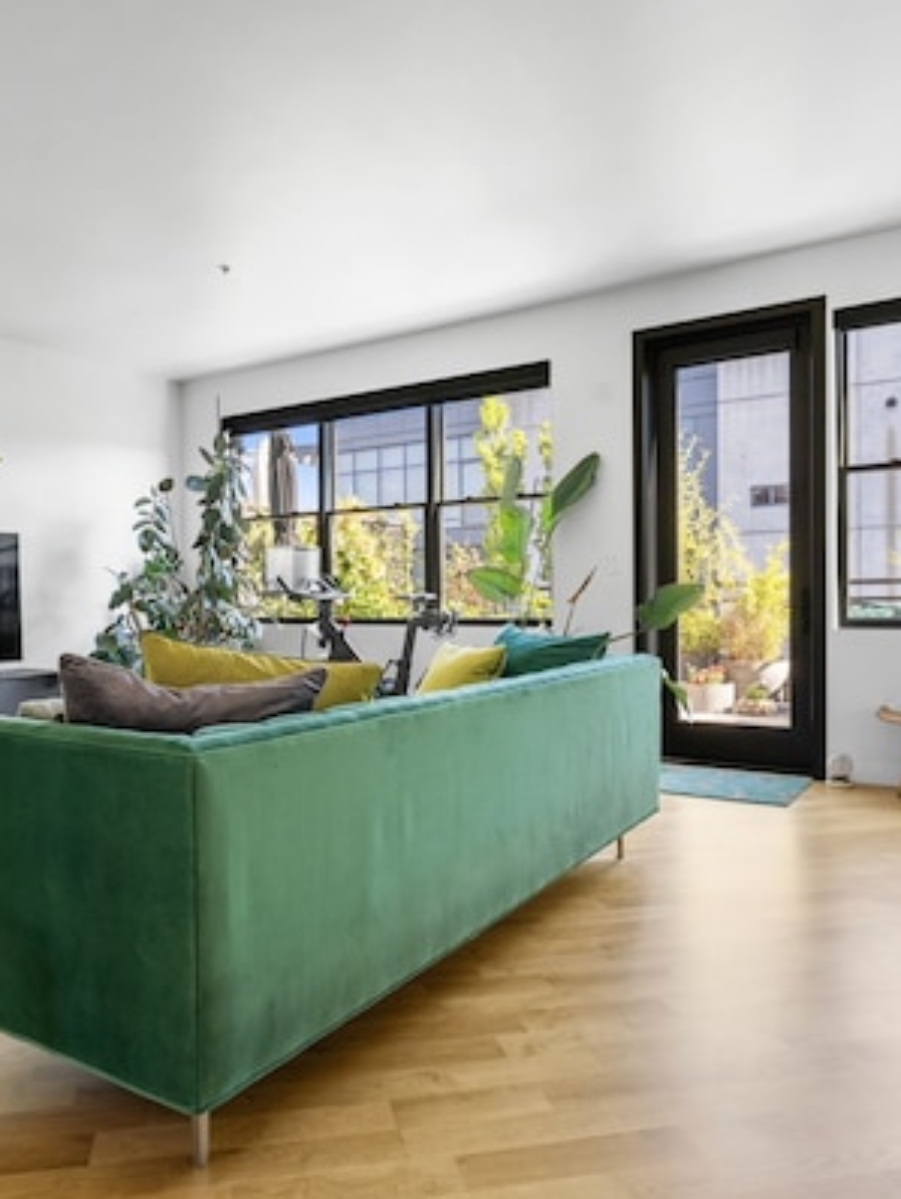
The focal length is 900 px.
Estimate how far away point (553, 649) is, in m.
2.848
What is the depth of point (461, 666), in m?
2.621
